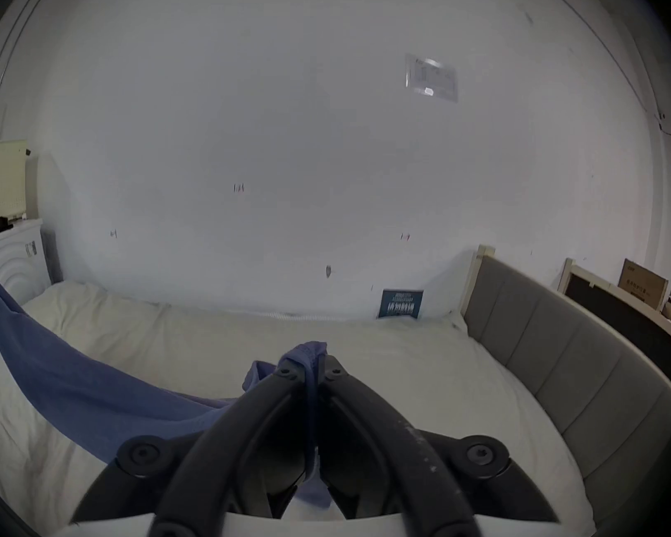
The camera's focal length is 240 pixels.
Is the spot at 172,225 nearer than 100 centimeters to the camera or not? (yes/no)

yes

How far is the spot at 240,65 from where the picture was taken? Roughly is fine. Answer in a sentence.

The spot at 240,65 sits about 57 centimeters away.

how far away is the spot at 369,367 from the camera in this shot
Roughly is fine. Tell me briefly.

Roughly 63 centimeters.

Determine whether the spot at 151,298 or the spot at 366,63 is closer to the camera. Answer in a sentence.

It looks like the spot at 366,63 is nearer.

